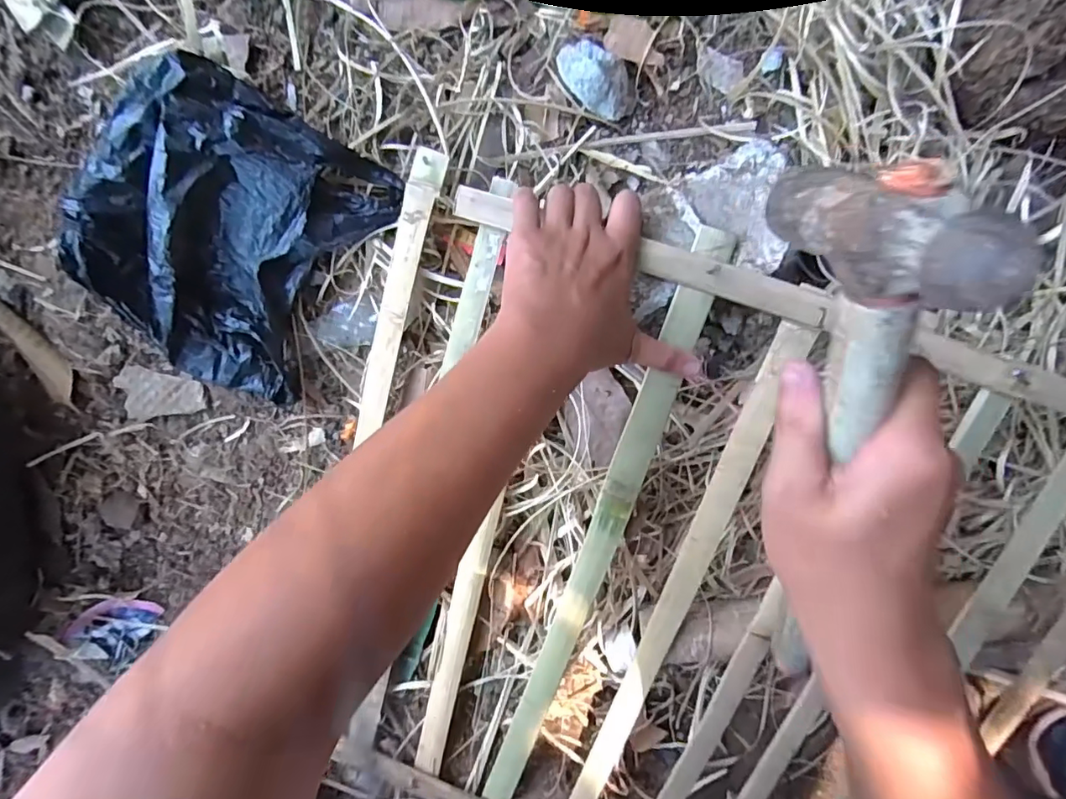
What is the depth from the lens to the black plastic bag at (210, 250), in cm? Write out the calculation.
Opposite edges: (131, 73), (392, 223)
Real span across the line of sight ≈ 22.2 cm
Span in pixels = √((392 − 131)² + (223 − 73)²) = 301 px
Focal length ≈ 530 px
Depth = focal length × real span / span in pixels = 530 × 22.2 / 301 = 39.1 cm
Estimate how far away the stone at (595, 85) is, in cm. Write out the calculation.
Opposite edges: (566, 44), (627, 115)
Real span across the line of sight ≈ 7.0 cm
Span in pixels = √((627 − 566)² + (115 − 44)²) = 94 px
Depth = focal length × real span / span in pixels = 530 × 7.0 / 94 = 39.5 cm
